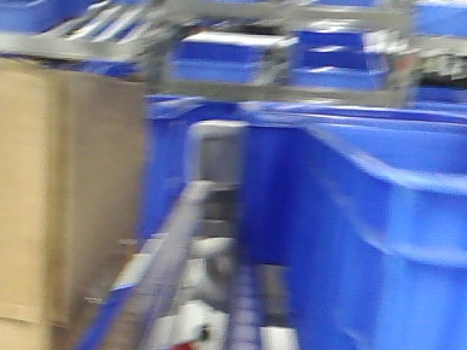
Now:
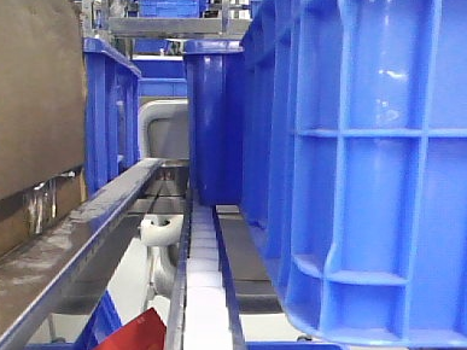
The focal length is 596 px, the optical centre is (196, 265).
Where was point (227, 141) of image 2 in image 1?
[278, 209]
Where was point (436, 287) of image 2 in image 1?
out of view
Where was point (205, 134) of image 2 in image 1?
[258, 201]
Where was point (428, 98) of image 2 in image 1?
out of view
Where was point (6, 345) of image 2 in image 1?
out of view
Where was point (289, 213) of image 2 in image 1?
out of view
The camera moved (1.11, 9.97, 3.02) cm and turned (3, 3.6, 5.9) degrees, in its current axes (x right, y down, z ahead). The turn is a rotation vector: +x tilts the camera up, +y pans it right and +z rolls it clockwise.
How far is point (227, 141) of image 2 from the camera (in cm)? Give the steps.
Same point in image 1: (278, 209)
Lens distortion: small
Corrected for the turn = (278, 209) rotated by (-3, -3.6, -5.9) degrees = (235, 234)
Shift in y = 234 - 141 = 93 px
Pixels from centre = 234 - 265 = -31 px
Depth = (focal length × move down - pixels from centre × move ahead) / shift = (596 × 9.97 - (-31) × 3.02) / 93 = (5942.12 - (-93.62)) / 93 = 6035.74 / 93 = 64.9 cm
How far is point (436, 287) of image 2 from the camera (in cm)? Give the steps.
Same point in image 1: out of view, so can't triangulate
Depth ≈ 24.7 cm
